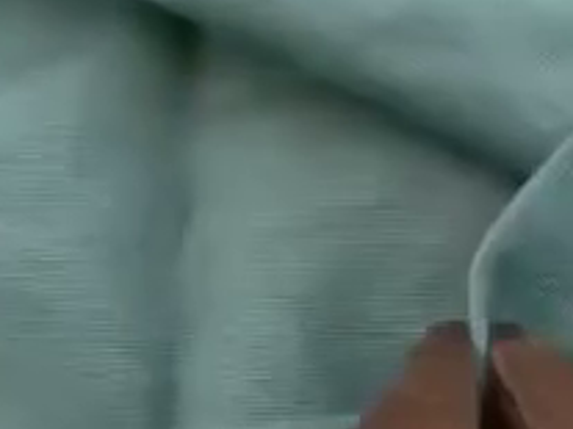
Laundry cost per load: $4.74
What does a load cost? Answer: $4.74 per load
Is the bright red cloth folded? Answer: The cloth is folded, but it's a pale grey-green, not bright red.
Find the distance between the towel @ (494, 294) and pixel (330, 114). Answer in metres. Answer: 0.037
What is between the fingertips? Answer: An edge of the cloth is between the fingertips.
Out of pixel (330, 114) and the towel @ (494, 294), which one is the farther away? Answer: pixel (330, 114)
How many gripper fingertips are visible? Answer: Two brownish fingertips are visible.
